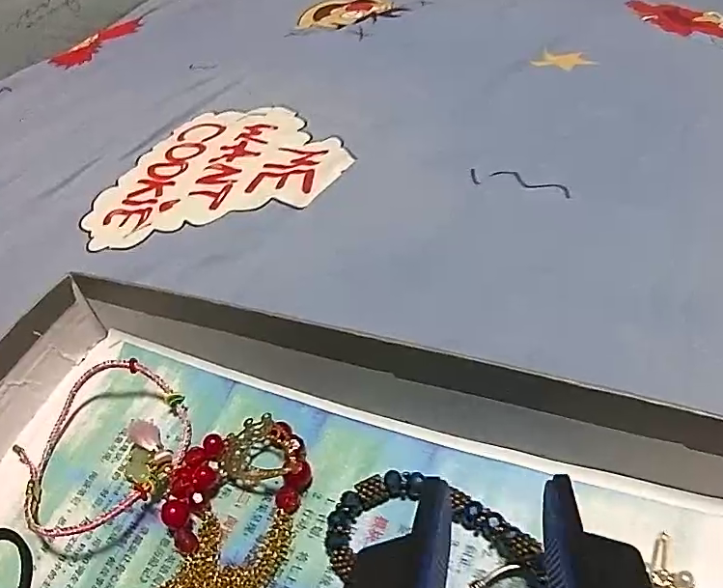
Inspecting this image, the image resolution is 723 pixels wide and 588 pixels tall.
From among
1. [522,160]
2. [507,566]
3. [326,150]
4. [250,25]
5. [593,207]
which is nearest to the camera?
[507,566]

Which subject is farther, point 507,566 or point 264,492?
point 264,492

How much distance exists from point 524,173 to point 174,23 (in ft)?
1.67

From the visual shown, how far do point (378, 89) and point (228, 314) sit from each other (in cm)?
25.5

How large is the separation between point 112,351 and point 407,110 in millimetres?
234

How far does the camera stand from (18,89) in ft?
1.78

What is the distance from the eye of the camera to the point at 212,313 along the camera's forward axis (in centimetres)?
20.9

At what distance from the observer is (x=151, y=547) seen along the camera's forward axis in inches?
6.85

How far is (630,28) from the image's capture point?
18.71 inches

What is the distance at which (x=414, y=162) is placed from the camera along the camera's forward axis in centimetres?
32.0

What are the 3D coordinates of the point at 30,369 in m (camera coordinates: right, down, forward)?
(-0.147, 0.028, 0.230)

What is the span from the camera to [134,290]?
22.8cm

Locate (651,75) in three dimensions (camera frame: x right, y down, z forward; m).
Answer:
(0.207, -0.170, 0.387)

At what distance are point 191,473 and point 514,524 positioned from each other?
0.349 feet

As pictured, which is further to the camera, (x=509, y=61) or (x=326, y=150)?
(x=509, y=61)

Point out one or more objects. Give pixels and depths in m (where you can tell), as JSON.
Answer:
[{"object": "blue bead bracelet", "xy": [391, 501]}, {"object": "thin wire ring", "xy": [485, 585]}, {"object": "small gold ornament", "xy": [677, 581]}, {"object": "blue cartoon quilt", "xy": [594, 155], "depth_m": 0.304}]

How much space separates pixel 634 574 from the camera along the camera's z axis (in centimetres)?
7.8

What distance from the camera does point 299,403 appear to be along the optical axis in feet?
0.68
